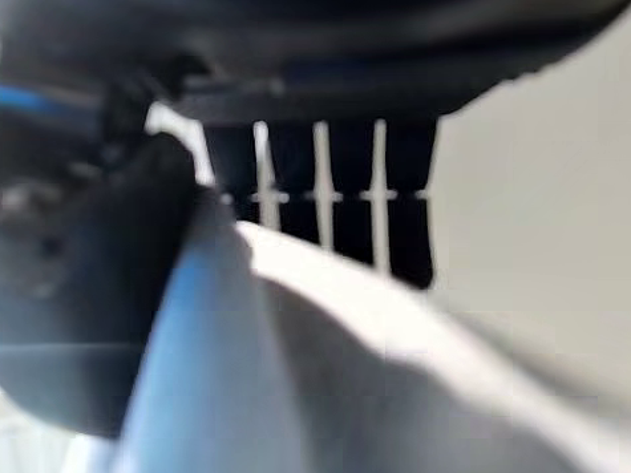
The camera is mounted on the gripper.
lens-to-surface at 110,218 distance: 6.2 cm.
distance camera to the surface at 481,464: 6.7 cm.
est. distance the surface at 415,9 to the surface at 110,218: 5.2 cm.
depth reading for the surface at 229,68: 5.7 cm.
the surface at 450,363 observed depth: 9.2 cm.
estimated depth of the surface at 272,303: 8.3 cm.
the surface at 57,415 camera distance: 7.5 cm.
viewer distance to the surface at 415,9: 4.9 cm.
